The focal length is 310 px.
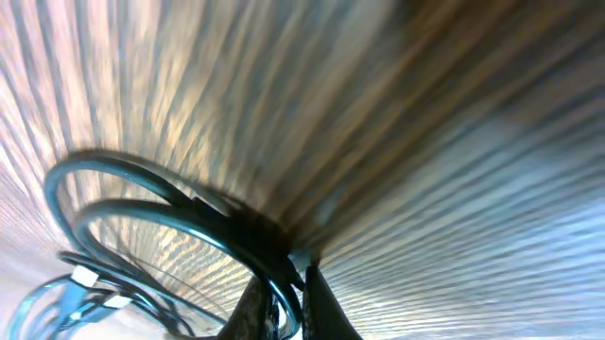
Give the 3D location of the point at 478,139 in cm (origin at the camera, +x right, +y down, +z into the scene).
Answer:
(2.5, -0.4, 4.3)

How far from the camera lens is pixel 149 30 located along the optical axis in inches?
1.86

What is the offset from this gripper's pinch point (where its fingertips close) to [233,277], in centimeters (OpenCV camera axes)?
(-2.7, 1.0, 3.1)

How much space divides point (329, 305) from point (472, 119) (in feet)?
0.160

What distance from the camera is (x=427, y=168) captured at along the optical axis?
50 millimetres

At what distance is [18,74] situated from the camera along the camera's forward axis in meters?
0.068

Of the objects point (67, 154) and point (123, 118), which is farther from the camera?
point (67, 154)

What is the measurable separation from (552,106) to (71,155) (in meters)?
0.112

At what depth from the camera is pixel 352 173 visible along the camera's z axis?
0.185 feet

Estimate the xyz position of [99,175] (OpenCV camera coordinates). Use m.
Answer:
(-0.062, 0.002, 0.095)

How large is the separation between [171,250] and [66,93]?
7.9cm

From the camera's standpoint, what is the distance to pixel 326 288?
3.04 inches

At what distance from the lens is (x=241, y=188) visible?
7.3 cm

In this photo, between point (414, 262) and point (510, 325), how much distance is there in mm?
35

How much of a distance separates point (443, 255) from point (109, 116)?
80 millimetres

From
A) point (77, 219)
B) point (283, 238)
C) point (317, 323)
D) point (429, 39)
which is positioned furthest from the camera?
point (77, 219)

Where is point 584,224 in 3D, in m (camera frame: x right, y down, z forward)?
(0.044, 0.009, 0.047)

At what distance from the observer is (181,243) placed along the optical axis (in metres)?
0.116

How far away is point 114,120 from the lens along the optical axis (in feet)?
0.226

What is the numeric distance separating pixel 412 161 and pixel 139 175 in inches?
2.76

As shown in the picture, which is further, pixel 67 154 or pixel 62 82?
pixel 67 154

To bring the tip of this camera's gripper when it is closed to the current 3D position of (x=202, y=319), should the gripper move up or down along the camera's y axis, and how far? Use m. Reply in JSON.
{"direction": "down", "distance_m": 0.076}

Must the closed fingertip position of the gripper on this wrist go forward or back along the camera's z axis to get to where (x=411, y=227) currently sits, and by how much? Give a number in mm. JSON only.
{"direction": "back", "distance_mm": 32}

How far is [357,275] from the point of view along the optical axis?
0.286ft

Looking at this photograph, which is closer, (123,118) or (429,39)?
(429,39)

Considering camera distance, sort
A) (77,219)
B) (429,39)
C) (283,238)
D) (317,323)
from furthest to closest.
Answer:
1. (77,219)
2. (283,238)
3. (317,323)
4. (429,39)

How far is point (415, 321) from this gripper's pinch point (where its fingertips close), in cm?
4.1
